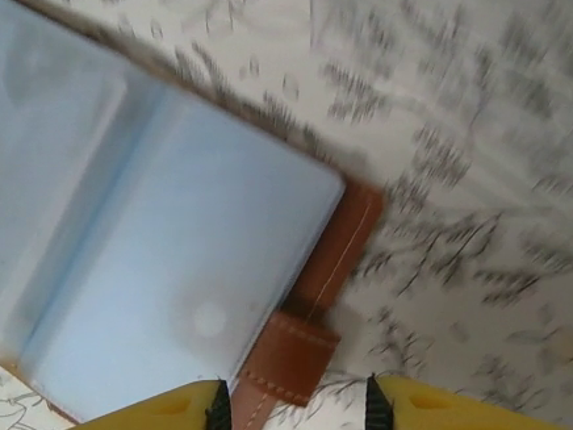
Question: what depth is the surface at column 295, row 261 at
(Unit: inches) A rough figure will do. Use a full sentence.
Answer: The camera is separated from the surface at column 295, row 261 by 5 in.

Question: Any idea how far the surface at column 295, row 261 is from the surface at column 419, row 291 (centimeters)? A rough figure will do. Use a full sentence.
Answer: The actual distance between the surface at column 295, row 261 and the surface at column 419, row 291 is close to 4 cm.

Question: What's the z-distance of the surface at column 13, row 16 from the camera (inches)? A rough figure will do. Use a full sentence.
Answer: The surface at column 13, row 16 appears at a camera distance of 6 in.

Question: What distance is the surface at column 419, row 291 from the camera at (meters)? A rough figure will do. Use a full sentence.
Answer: From where the picture was taken, the surface at column 419, row 291 is about 0.15 m away.

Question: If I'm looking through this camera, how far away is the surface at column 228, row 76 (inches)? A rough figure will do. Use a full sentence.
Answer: Looking through the camera, the surface at column 228, row 76 is about 6 in away.

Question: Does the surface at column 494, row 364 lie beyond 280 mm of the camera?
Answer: No.

